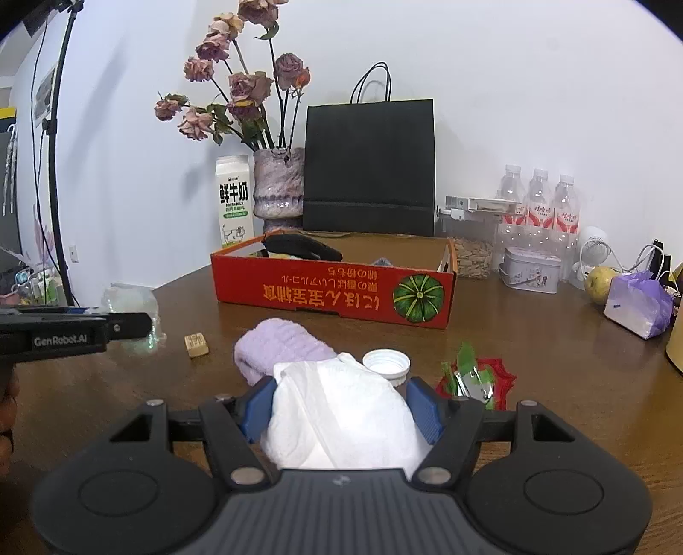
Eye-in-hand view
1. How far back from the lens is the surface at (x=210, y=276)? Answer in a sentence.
It's 56.9 cm away.
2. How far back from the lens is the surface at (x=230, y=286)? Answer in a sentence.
It's 42.1 cm away.
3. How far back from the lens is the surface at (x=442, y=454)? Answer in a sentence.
It's 6.4 cm away.
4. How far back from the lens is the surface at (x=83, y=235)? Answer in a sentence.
It's 105.1 cm away.
